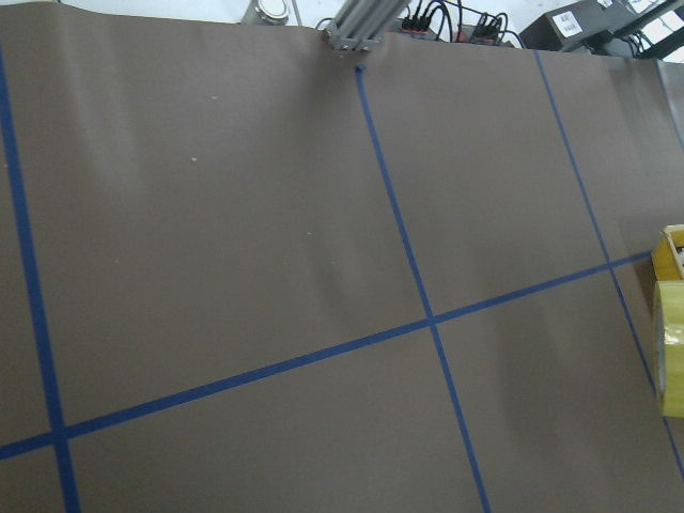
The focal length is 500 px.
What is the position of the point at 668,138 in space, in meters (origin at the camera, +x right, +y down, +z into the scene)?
(0.674, -0.249, 1.021)

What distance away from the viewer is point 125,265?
0.457 m

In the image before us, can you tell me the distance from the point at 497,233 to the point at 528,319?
126 mm

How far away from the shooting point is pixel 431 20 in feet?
2.701

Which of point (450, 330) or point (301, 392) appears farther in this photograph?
point (450, 330)

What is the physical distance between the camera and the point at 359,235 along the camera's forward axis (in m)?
0.589

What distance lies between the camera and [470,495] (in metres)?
0.569

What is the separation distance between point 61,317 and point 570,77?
895 mm

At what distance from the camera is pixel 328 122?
610 mm

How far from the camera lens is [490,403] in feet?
2.024

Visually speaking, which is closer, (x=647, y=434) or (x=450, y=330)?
(x=450, y=330)

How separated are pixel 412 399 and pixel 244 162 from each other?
32.4 cm

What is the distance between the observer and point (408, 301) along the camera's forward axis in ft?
1.964

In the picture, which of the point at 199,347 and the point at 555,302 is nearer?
the point at 199,347

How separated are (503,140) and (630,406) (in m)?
0.445

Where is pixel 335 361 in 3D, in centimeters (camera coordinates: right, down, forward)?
(-0.8, 11.1, 53.2)

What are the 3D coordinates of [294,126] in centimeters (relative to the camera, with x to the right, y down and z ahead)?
(-5.6, -15.6, 58.5)

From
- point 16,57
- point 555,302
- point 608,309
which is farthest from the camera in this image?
point 608,309

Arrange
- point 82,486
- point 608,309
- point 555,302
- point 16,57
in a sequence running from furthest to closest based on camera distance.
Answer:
point 608,309
point 555,302
point 16,57
point 82,486

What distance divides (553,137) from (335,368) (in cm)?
56.6

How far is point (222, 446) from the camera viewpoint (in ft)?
1.495

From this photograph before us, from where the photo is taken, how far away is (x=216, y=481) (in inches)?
17.54

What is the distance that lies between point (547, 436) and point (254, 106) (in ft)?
1.822
